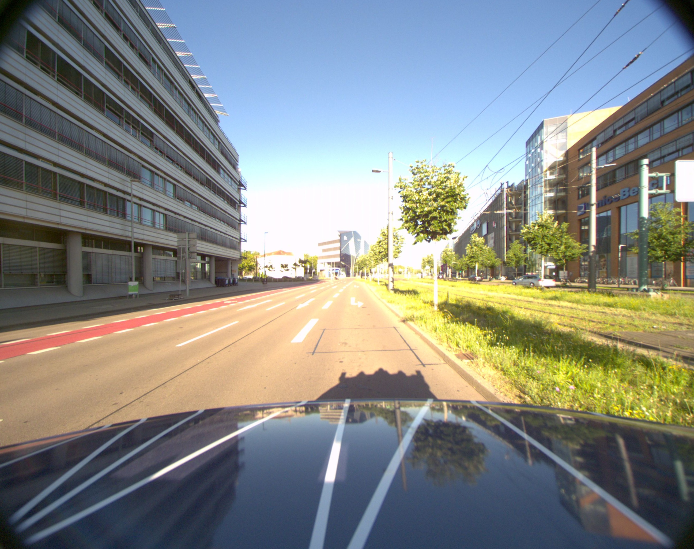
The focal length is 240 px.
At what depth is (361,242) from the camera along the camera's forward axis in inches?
2977

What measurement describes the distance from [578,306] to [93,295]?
28410 mm

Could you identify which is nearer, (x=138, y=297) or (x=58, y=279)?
(x=58, y=279)

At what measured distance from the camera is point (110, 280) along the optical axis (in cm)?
1766

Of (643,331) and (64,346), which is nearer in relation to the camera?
(64,346)

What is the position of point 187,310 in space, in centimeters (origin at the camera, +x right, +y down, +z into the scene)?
(-896, 183, 1359)

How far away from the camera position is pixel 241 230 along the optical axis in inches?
1788

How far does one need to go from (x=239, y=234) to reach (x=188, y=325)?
35.6 m

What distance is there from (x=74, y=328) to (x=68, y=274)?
8634 mm

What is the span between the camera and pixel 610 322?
29.1ft

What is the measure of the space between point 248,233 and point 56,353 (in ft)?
140

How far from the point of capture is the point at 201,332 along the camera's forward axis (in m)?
7.84

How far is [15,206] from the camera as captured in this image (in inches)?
449

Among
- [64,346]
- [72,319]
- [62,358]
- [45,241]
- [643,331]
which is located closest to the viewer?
[62,358]

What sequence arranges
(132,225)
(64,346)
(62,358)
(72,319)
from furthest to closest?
(132,225)
(72,319)
(64,346)
(62,358)

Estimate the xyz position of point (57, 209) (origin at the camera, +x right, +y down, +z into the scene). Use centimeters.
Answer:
(-1576, -366, 1319)

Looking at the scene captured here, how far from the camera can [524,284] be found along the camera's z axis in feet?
85.8

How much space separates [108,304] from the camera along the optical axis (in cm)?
1551

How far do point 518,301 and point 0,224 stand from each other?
27495 mm

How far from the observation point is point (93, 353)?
19.3 ft

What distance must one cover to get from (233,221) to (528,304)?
128 ft

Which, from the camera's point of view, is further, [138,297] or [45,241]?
[138,297]

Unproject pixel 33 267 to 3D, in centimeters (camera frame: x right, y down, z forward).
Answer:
(-1688, -51, 1308)
